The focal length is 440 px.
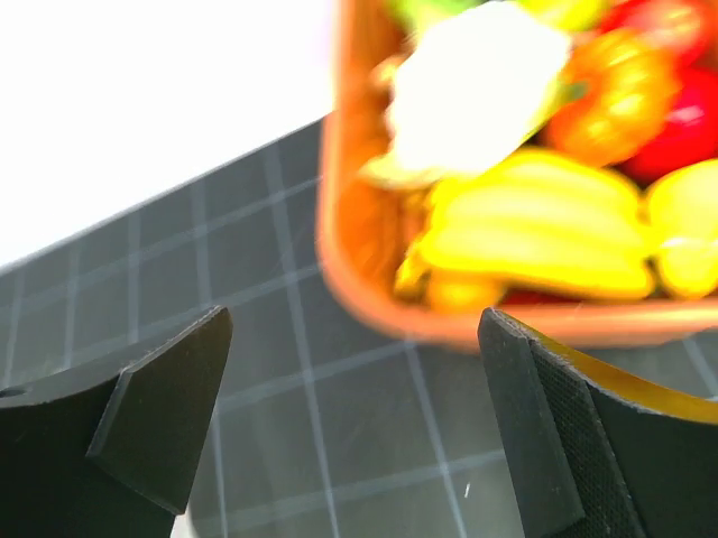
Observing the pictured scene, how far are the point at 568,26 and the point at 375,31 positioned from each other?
5.95 inches

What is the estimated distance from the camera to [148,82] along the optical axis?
471 mm

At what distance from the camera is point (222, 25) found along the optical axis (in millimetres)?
434

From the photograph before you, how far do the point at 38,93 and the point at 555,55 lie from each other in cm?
49.7

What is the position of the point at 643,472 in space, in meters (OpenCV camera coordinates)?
(0.044, 0.032, 0.067)

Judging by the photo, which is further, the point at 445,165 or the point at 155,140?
the point at 155,140

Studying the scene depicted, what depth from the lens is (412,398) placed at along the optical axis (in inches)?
15.14

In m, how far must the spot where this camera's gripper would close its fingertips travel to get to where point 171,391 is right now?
0.063

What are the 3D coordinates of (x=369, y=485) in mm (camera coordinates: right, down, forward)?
(8, 185, 371)

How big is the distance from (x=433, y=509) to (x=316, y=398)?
138 mm

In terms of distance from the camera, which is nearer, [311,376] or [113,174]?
[311,376]

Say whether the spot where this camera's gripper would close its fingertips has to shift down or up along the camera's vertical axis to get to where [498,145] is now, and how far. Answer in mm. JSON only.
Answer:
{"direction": "up", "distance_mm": 96}

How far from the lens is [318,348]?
1.416 feet

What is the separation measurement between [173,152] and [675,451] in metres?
0.604

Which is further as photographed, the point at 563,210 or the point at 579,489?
the point at 563,210

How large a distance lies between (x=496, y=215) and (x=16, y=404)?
0.872ft

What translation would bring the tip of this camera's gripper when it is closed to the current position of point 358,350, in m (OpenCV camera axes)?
(0.001, 0.060, 0.268)

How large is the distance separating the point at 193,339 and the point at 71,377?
0.034m

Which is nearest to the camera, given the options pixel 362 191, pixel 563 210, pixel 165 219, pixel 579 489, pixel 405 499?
pixel 579 489

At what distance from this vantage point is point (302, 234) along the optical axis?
0.486 m

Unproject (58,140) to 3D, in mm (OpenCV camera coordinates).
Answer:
(-354, -150, 510)

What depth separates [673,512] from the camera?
0.064 m

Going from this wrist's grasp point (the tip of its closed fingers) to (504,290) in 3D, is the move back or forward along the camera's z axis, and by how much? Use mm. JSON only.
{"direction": "forward", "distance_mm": 147}

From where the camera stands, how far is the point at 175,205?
0.574 metres

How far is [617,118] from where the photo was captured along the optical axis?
0.260m

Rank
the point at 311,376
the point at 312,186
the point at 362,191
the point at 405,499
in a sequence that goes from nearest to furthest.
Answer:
the point at 362,191 < the point at 405,499 < the point at 311,376 < the point at 312,186

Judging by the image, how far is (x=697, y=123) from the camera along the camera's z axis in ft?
0.918
